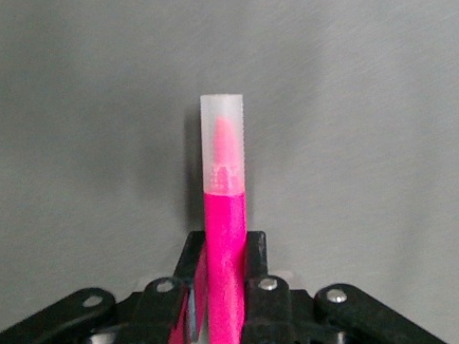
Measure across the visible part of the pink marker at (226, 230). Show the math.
True span ≈ 1.5 cm
Opposite edges: (205, 232), (245, 230)
Span in the image = √((245 - 205)² + (232 - 230)²) = 40 px
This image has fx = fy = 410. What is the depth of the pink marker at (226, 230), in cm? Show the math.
Depth = focal length · true span / span in the image = 410 · 1.5 / 40 = 15.4 cm
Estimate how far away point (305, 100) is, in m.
0.176
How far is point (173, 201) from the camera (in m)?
0.174
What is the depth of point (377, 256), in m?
0.185
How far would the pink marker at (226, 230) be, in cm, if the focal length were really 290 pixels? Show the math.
Depth = focal length · true span / span in the image = 290 · 1.5 / 40 = 10.9 cm
